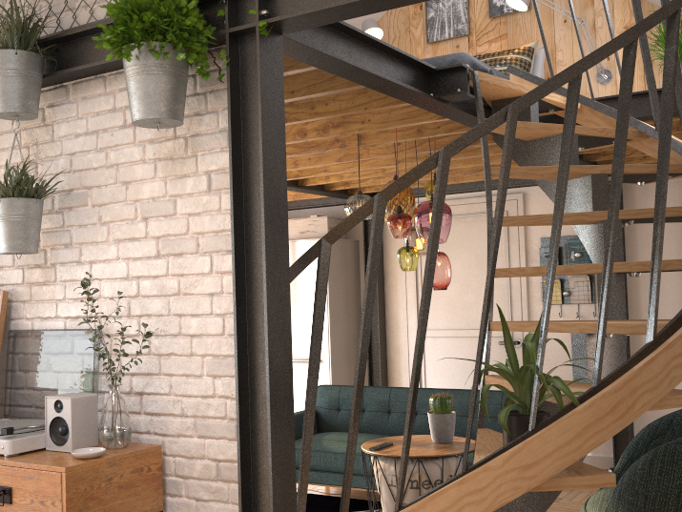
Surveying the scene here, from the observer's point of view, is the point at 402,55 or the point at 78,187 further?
the point at 402,55

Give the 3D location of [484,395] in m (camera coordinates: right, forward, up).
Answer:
(0.46, 2.71, -0.45)

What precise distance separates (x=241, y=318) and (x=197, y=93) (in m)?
0.83

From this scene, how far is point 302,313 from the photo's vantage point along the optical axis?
305 inches

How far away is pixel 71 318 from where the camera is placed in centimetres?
330

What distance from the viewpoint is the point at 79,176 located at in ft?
10.8

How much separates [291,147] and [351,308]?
2.81 metres

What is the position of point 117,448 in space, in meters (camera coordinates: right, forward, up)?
(-0.77, 2.93, -0.67)

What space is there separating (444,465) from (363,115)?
196cm

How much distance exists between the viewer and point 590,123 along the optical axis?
455 cm

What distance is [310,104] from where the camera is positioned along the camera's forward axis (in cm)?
433

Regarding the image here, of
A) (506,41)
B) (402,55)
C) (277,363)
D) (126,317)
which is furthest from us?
(506,41)

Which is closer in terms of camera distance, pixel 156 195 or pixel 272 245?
pixel 272 245

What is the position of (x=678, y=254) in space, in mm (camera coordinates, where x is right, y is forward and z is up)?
(2633, 6596, 15)

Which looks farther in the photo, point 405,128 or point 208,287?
point 405,128

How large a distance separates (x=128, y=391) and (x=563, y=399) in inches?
61.7

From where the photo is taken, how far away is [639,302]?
6742mm

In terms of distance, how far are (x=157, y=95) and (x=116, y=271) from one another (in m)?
0.75

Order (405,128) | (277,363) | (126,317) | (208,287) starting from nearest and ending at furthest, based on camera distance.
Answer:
(277,363)
(208,287)
(126,317)
(405,128)

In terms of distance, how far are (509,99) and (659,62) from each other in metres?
3.01

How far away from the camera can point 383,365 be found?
25.8 feet

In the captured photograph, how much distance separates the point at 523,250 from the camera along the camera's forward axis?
7.23 metres

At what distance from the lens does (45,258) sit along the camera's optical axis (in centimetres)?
339
